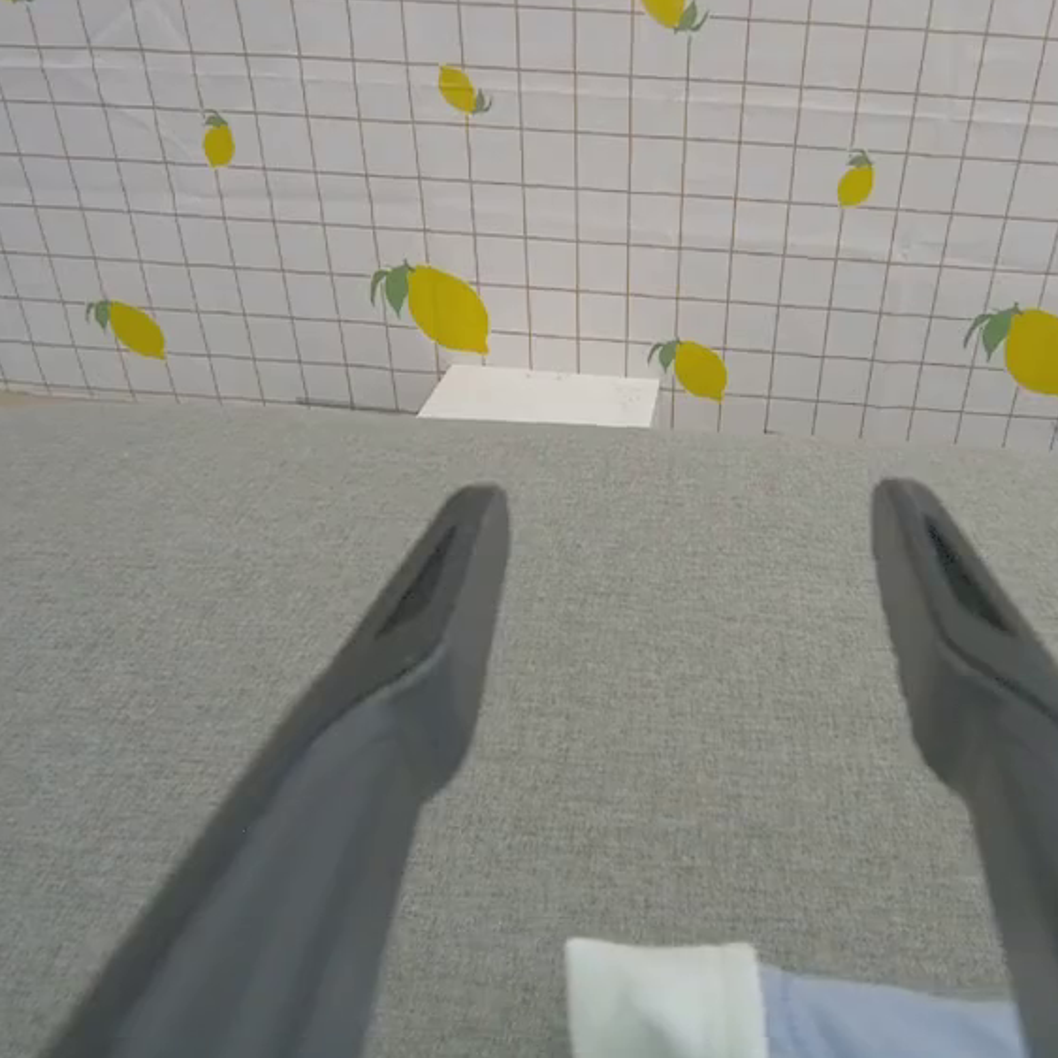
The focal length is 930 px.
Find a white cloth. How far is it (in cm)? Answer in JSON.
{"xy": [661, 1000], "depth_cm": 18.3}
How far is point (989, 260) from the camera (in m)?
0.797
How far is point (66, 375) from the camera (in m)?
0.945
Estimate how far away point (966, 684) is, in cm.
8.3
